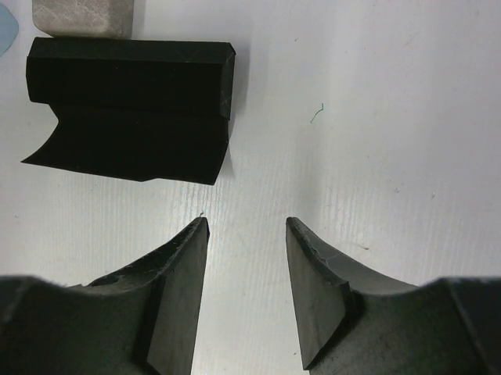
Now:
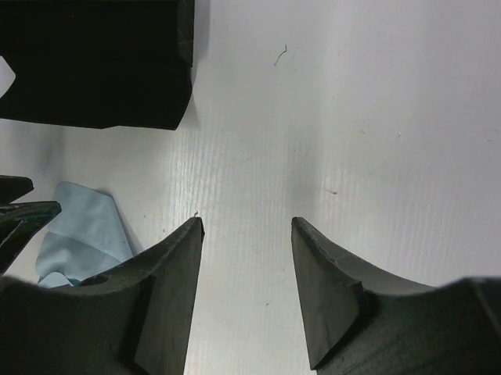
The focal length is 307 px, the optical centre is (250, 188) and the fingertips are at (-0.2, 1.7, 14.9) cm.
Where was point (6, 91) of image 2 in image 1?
[49, 137]
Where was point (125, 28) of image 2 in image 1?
[168, 84]
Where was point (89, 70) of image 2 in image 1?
[130, 121]
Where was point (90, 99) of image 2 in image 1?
[129, 149]
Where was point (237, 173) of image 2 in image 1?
[270, 225]
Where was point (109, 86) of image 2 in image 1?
[149, 136]
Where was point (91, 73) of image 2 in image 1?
[131, 123]
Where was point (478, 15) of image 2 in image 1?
out of view
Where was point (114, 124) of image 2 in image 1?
[153, 176]
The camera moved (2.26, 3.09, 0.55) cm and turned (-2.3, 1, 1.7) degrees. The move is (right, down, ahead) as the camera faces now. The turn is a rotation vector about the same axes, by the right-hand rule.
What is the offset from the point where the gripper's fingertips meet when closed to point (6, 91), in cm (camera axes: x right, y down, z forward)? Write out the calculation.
Same point in image 1: (49, 137)
Lens distortion: small
With the camera's turn undone = (49, 137) rotated by (2.3, -1, -1.7) degrees = (38, 130)
Disparity in y = 130 - 91 = 39 px
Pixels from centre = 130 - 188 = -58 px
Depth = (focal length * move down - pixels from centre * move ahead) / disparity = (307 * 3.09 - (-58) * 0.55) / 39 = (948.63 - (-31.9)) / 39 = 980.53 / 39 = 25.1 cm
Right of the camera ≈ -20.2 cm
Down from the camera ≈ -8.1 cm
From the fingertips = (right, down, depth) - fingertips = (-20.2, -8.1, 25.1) - (-0.2, 1.7, 14.9) = (-20.0, -9.8, 10.2) cm
Is that point where the fingertips would close? no
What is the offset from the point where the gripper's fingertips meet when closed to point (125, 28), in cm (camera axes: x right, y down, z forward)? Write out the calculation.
Same point in image 1: (168, 84)
Lens distortion: small
With the camera's turn undone = (168, 84) rotated by (2.3, -1, -1.7) degrees = (158, 72)
Disparity in y = 72 - 28 = 44 px
Pixels from centre = 72 - 188 = -116 px
Depth = (focal length * move down - pixels from centre * move ahead) / disparity = (307 * 3.09 - (-116) * 0.55) / 44 = (948.63 - (-63.8)) / 44 = 1012.43 / 44 = 23.0 cm
Right of the camera ≈ -9.5 cm
Down from the camera ≈ -12.2 cm
From the fingertips = (right, down, depth) - fingertips = (-9.5, -12.2, 23.0) - (-0.2, 1.7, 14.9) = (-9.3, -13.9, 8.1) cm
Is that point where the fingertips would close? no
